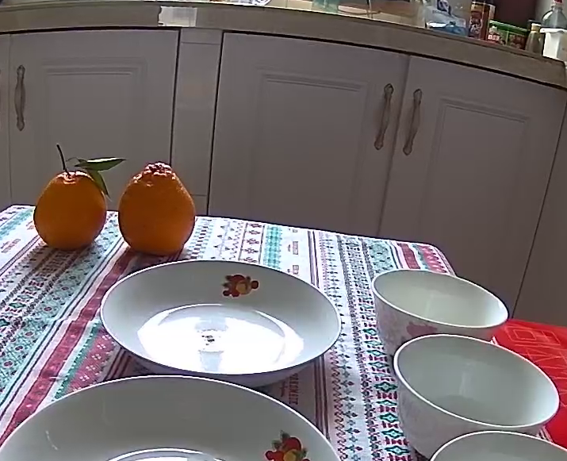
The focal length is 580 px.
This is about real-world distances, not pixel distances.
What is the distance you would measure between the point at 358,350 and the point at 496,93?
3.103 ft

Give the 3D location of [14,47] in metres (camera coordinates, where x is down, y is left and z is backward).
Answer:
(-0.426, 0.578, -1.160)

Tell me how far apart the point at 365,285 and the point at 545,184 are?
2.901 feet

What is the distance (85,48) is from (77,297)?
837 mm

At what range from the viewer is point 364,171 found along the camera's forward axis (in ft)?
4.222

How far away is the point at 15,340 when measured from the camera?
0.432m

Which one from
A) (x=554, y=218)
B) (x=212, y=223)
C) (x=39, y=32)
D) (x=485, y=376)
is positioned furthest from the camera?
(x=554, y=218)

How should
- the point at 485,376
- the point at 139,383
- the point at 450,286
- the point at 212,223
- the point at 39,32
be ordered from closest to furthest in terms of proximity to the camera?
the point at 139,383 → the point at 485,376 → the point at 450,286 → the point at 212,223 → the point at 39,32

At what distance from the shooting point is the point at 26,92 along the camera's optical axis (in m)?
1.196

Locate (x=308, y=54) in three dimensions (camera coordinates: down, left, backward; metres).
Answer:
(-0.370, -0.047, -1.199)

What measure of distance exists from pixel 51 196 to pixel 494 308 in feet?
1.475

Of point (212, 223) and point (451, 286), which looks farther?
point (212, 223)

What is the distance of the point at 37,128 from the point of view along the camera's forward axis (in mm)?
1225

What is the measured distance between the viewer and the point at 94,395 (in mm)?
329

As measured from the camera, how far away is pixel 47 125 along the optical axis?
4.022 feet

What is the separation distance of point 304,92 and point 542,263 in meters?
0.658

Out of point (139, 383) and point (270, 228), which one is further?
point (270, 228)

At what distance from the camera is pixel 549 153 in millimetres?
1266

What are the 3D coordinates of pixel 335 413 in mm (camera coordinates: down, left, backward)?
(124, -35, -387)

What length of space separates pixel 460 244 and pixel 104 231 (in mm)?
910

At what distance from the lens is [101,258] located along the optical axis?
23.57 inches

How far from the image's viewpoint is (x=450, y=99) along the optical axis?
1.231 metres

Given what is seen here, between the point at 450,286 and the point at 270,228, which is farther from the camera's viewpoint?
the point at 270,228
